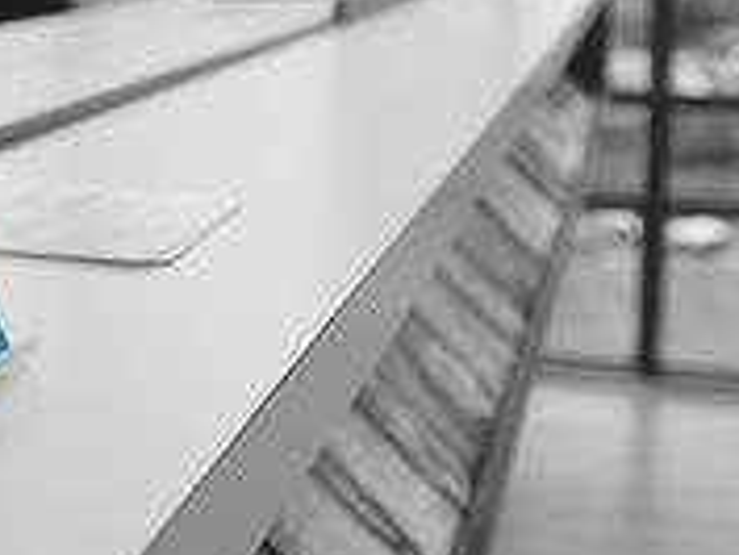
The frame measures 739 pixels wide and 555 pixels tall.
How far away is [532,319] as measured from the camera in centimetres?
217

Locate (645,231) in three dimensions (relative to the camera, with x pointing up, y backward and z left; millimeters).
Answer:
(134, -4240, -789)

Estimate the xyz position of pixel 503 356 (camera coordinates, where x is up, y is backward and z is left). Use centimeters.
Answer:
(-11, -197, -18)

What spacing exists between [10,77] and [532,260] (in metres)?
0.99

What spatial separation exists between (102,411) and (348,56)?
126 cm

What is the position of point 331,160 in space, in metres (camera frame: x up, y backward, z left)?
(0.09, -1.14, 0.03)

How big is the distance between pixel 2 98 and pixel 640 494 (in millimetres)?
2323

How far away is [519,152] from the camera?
2.63m

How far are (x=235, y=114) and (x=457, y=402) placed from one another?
545 mm

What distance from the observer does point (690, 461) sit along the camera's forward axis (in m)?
3.62

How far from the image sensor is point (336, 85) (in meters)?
1.56

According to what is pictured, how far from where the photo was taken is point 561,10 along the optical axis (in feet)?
8.10

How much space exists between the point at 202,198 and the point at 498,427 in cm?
87

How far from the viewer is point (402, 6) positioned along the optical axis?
2.50 m

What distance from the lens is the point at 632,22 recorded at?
167 inches

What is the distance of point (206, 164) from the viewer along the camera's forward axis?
43.9 inches

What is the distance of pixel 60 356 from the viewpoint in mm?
667

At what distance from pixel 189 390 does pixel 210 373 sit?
2 centimetres
